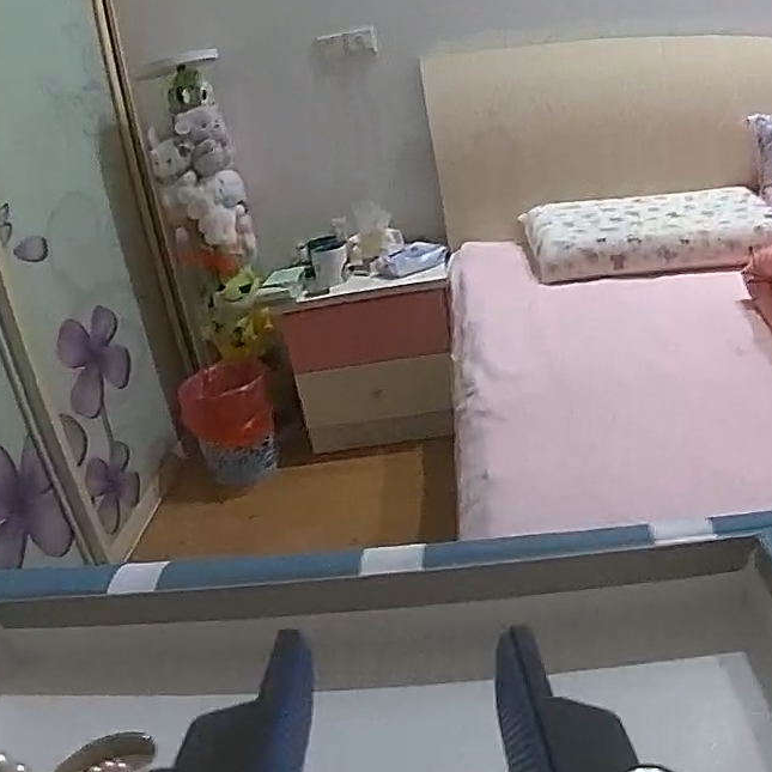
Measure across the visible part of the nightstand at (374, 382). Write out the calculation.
Real span ≈ 46.0 cm
Endpoints: (359, 276), (383, 443)
Span in the image = sqrt((383 - 359)^2 + (443 - 276)^2) = 169 px
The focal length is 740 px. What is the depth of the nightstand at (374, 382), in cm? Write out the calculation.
Depth = focal length * real span / span in the image = 740 * 46.0 / 169 = 201.4 cm
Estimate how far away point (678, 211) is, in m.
1.68
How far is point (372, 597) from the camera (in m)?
0.27
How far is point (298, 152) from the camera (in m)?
1.98
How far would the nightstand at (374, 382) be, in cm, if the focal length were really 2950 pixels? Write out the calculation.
Depth = focal length * real span / span in the image = 2950 * 46.0 / 169 = 803.0 cm
